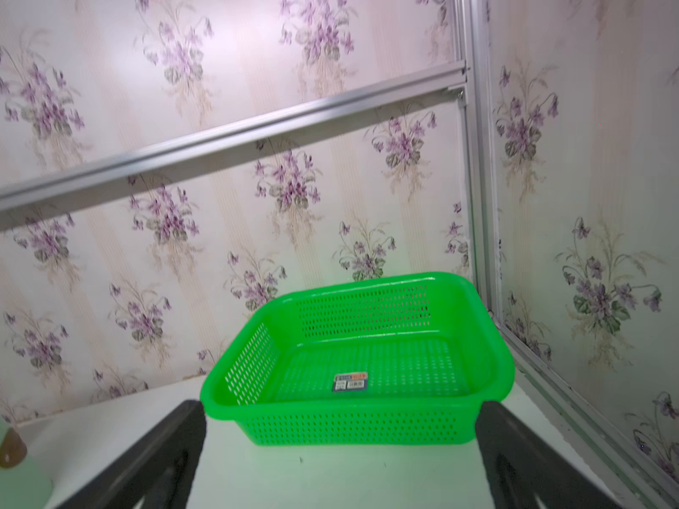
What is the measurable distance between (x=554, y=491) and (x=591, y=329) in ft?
1.351

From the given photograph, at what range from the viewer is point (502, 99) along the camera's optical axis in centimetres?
44.1

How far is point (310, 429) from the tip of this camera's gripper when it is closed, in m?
0.286

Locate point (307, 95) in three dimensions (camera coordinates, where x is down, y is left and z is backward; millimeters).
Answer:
(-249, 55, -475)

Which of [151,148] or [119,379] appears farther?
[119,379]

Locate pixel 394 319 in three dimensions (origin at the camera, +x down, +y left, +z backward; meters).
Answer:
(0.110, -0.099, -0.526)

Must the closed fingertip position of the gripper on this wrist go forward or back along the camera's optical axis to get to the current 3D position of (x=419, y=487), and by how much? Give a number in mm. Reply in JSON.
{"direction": "forward", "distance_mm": 203}

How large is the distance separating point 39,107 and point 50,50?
85mm

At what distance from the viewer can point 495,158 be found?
48.7 cm

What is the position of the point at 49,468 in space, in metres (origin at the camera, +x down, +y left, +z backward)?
(0.305, 0.445, -0.430)

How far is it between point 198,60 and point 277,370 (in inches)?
19.67

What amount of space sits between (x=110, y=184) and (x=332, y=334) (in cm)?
46.8

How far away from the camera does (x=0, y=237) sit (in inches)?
19.42

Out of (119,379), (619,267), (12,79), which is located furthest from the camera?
(119,379)

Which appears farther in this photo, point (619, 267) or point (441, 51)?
point (441, 51)

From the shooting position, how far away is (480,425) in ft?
0.318

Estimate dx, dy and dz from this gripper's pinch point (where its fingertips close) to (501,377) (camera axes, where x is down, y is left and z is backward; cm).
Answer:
(6.4, -16.2, -19.2)

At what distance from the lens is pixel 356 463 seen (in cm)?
33.4

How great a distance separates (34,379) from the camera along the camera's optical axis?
0.565m

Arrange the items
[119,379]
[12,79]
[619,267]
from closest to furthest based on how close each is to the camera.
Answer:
1. [619,267]
2. [12,79]
3. [119,379]

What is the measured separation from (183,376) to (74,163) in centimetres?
41.6

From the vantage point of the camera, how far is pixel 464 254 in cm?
57.8

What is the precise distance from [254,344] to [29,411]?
1.753 ft

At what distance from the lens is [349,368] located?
1.584 feet

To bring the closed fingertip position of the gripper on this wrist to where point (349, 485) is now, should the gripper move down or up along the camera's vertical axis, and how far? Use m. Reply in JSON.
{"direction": "down", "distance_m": 0.186}

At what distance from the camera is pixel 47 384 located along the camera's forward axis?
570 mm
